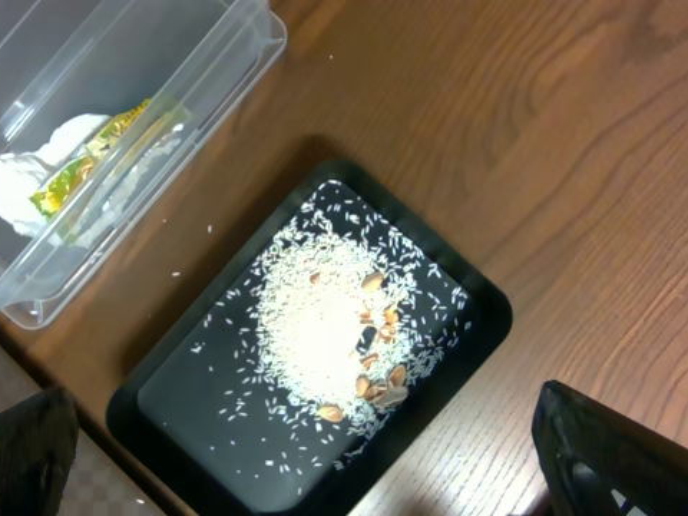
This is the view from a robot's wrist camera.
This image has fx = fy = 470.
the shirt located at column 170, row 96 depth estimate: not visible
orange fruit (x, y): no orange fruit in view
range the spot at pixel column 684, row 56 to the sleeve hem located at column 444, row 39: not in frame
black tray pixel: column 187, row 417
